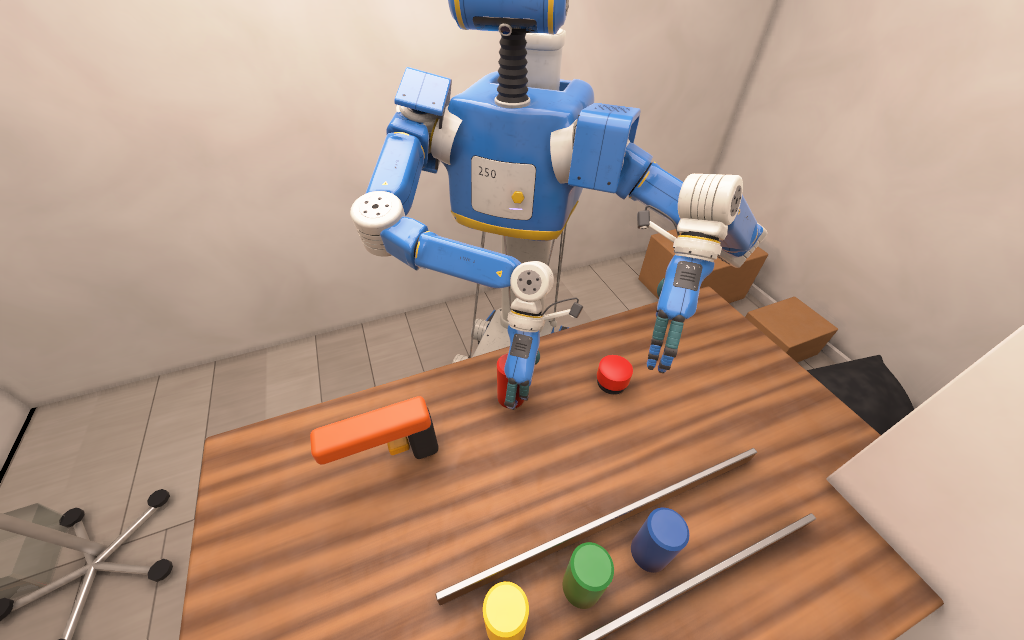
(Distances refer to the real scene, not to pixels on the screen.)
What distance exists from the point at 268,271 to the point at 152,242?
37.1 cm

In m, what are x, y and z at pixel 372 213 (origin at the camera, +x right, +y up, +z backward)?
(-0.256, 0.195, -0.748)

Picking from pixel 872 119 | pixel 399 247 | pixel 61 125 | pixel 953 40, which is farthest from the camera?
pixel 872 119

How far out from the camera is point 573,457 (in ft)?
2.44

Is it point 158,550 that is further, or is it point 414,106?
point 158,550

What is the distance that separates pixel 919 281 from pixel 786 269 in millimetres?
536

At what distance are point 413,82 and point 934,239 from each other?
187.4cm

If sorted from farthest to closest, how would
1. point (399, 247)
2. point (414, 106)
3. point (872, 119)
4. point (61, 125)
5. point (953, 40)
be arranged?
point (872, 119) → point (953, 40) → point (61, 125) → point (414, 106) → point (399, 247)

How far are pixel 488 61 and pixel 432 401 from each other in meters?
1.30

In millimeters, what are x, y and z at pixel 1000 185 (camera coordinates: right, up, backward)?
(1563, 430, -1304)

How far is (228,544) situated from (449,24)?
5.081ft

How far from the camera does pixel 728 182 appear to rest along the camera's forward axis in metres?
0.55

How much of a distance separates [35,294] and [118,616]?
3.656ft

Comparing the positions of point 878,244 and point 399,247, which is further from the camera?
point 878,244

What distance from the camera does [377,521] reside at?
2.173 feet

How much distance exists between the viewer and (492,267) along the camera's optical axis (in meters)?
0.71

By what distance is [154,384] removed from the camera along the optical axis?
1790mm

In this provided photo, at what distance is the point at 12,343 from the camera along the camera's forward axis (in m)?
1.51

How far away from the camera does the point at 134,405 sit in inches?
67.45

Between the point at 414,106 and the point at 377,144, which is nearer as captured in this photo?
the point at 414,106

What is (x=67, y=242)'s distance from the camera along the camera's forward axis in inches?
53.74

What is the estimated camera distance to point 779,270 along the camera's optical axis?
6.881ft

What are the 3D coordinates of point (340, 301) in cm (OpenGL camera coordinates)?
(-81.3, 8.8, -193.2)
